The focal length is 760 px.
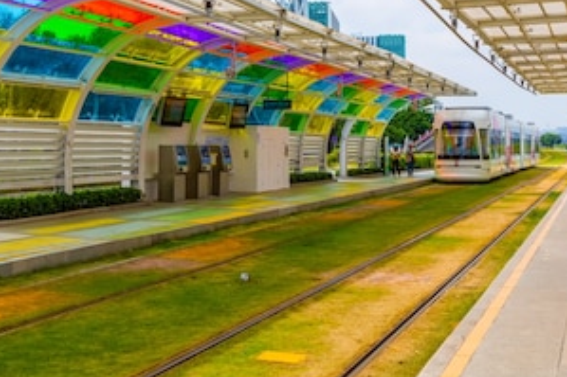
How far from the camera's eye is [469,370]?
6.52 metres

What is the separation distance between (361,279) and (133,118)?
12.6 m

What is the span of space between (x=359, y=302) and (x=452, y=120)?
25.8 meters

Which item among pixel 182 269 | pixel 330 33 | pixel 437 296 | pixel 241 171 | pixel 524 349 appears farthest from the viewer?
pixel 241 171

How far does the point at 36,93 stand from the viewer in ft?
60.3

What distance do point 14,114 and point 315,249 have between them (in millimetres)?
7985

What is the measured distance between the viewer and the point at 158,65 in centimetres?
2137

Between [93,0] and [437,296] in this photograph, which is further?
[93,0]

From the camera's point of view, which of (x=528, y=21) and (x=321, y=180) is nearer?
(x=528, y=21)

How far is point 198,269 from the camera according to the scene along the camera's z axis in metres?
13.0

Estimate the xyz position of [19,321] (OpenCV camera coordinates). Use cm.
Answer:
(-315, 157, 942)

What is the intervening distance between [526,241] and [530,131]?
148 ft

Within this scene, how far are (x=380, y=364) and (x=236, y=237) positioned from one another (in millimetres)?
10222

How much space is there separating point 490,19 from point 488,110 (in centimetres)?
1825

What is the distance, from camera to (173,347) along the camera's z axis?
8.12 metres

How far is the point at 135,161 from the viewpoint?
22.9m

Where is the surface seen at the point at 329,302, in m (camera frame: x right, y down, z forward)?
(0.61, 1.49, 10.24)

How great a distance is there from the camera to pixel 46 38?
1711 centimetres

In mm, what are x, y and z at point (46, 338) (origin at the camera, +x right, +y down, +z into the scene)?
(-2573, 1609, 8562)

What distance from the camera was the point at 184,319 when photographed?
371 inches

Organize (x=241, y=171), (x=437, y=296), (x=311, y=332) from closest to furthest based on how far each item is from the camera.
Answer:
(x=311, y=332)
(x=437, y=296)
(x=241, y=171)

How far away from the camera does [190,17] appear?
18.1 m

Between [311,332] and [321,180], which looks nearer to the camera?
[311,332]
